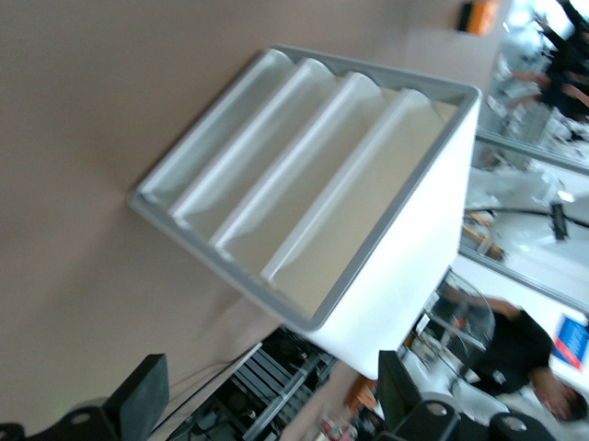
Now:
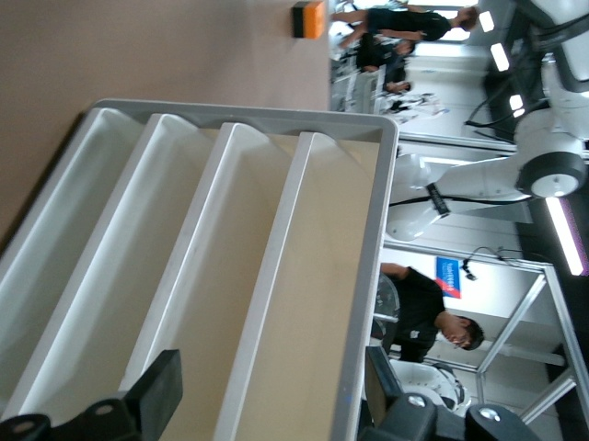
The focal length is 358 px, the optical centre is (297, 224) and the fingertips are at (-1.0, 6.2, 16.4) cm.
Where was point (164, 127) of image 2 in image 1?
[311, 70]
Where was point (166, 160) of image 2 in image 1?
[304, 94]
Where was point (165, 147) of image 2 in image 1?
[306, 85]
